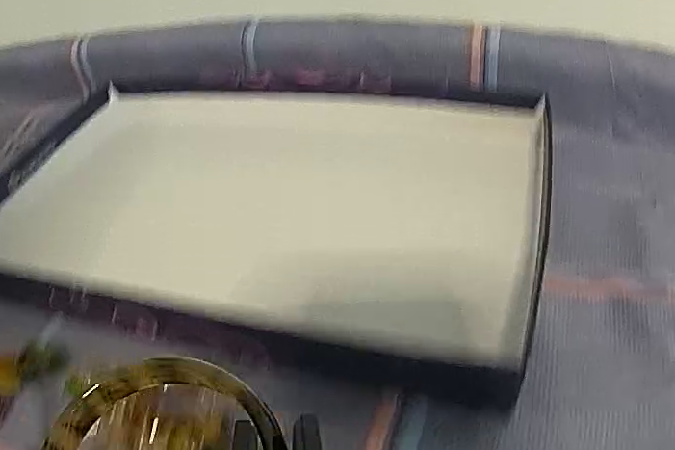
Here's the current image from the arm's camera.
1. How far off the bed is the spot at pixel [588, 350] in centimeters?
The spot at pixel [588, 350] is 0.0 cm above the bed.
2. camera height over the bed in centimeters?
The lens's height over the bed is 18.0 cm.
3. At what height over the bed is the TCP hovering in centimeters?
The fingertips are 6.4 cm off the bed.
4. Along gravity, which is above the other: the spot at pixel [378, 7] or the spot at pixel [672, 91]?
Of the spot at pixel [378, 7] and the spot at pixel [672, 91], the spot at pixel [378, 7] is higher.
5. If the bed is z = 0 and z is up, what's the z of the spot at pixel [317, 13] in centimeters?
The spot at pixel [317, 13] is 3.9 cm above the bed.
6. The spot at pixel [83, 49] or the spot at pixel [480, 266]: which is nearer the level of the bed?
The one that's lower is the spot at pixel [480, 266].
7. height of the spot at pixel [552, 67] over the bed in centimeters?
Measured up from the bed, the spot at pixel [552, 67] is at 2.1 cm.
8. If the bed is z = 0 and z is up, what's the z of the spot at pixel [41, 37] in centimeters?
The spot at pixel [41, 37] is 3.7 cm above the bed.
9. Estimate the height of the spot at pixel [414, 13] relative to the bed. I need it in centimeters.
Measured up from the bed, the spot at pixel [414, 13] is at 4.0 cm.
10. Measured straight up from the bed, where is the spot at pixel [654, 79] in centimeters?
The spot at pixel [654, 79] is 2.3 cm above the bed.
